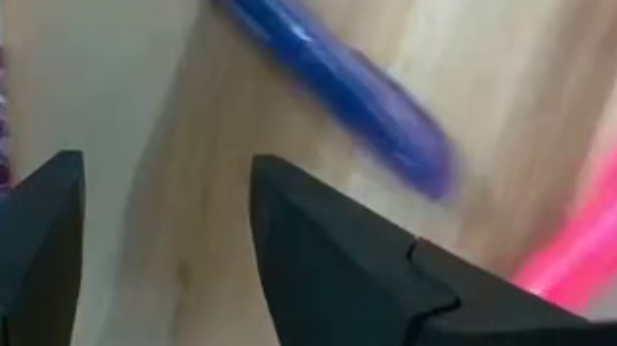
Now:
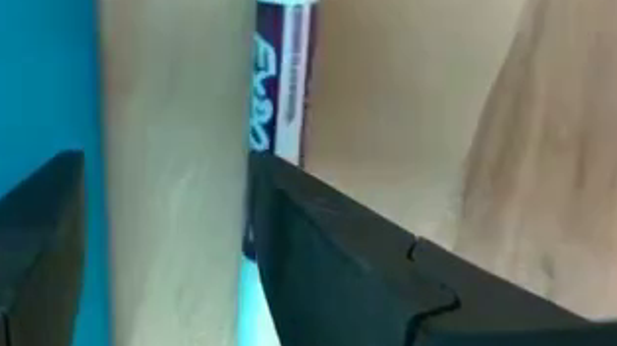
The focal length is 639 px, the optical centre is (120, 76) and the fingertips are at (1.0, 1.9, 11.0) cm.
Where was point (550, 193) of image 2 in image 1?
[186, 215]
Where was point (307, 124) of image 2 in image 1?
[4, 144]
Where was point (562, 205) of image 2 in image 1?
[194, 225]
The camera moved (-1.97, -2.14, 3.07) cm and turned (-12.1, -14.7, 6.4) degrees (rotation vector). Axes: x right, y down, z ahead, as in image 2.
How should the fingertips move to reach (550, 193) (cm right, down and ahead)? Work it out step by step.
Same point in image 1: (186, 215)
Lens distortion: small
With the camera's turn undone = (186, 215) rotated by (12.1, 14.7, -6.4) degrees = (365, 64)
Shift in x = 365 − 550 = -185 px
Pixels from centre = 365 − 120 = 245 px
Depth = (focal length × move right − pixels from centre × move ahead) ÷ shift = (639 × (-1.97) − 245 × 3.07) ÷ (-185) = (-1258.83 − 752.15) ÷ (-185) = -2010.98 ÷ (-185) = 10.9 cm
Right of the camera = (x − centre x) × depth ÷ focal length = (550 − 120) × 10.9 ÷ 639 = 7.3 cm
Down from the camera = (y − centre y) × depth ÷ focal length = (193 − 76) × 10.9 ÷ 639 = 2.0 cm
From the fingertips = (right, down, depth) − fingertips = (7.3, 2.0, 10.9) − (1.0, 1.9, 11.0) = (6.3, 0.1, -0.1) cm
Between the fingers? no
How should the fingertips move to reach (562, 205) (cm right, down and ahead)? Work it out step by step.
Same point in image 1: (194, 225)
Lens distortion: small
With the camera's turn undone = (194, 225) rotated by (12.1, 14.7, -6.4) degrees = (375, 73)
Shift in x = 375 − 562 = -187 px
Pixels from centre = 375 − 120 = 255 px
Depth = (focal length × move right − pixels from centre × move ahead) ÷ shift = (639 × (-1.97) − 255 × 3.07) ÷ (-187) = (-1258.83 − 782.85) ÷ (-187) = -2041.68 ÷ (-187) = 10.9 cm
Right of the camera ≈ 7.7 cm
Down from the camera ≈ 2.2 cm
From the fingertips = (right, down, depth) − fingertips = (7.7, 2.2, 10.9) − (1.0, 1.9, 11.0) = (6.7, 0.3, -0.1) cm
Between the fingers? no
